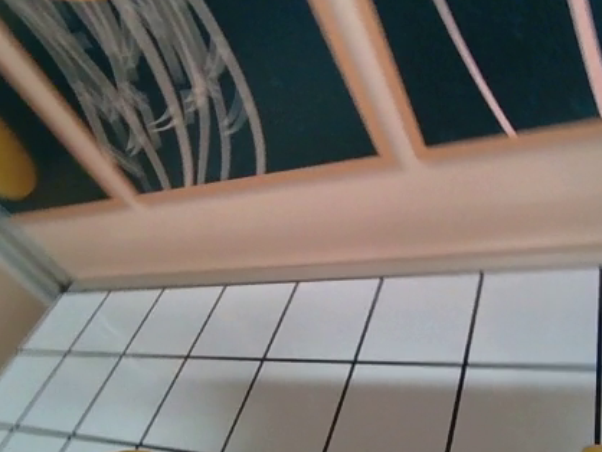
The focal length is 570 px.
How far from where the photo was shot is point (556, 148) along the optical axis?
431 mm

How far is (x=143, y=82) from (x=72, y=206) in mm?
258

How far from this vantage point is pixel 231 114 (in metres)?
0.53

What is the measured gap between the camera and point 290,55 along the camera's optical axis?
46.5 centimetres

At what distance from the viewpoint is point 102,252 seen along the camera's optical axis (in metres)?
0.79

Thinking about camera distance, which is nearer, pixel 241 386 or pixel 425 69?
pixel 425 69

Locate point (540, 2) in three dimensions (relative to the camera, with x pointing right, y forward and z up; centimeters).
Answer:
(15.6, 36.6, 14.5)

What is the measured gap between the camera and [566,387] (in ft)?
1.25

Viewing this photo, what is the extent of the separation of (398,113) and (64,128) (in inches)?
14.51

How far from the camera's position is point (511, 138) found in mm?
440

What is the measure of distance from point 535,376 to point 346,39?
28.8 centimetres

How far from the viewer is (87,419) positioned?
0.60 meters

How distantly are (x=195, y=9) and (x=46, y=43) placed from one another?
172mm

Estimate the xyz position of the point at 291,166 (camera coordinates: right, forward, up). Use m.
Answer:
(-0.008, 0.549, 0.056)

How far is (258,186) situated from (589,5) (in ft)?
1.11

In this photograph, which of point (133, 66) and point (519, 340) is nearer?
point (519, 340)

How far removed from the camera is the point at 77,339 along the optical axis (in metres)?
0.72

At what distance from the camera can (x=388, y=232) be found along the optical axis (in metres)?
0.56

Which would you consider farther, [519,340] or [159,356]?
[159,356]

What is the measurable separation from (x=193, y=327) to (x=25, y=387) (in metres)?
0.24

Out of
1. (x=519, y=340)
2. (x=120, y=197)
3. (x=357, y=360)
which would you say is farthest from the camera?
(x=120, y=197)

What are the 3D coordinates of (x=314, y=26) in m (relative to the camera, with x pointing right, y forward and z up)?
(0.011, 0.439, 0.149)

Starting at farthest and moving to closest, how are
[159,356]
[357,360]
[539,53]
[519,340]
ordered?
[159,356], [357,360], [519,340], [539,53]
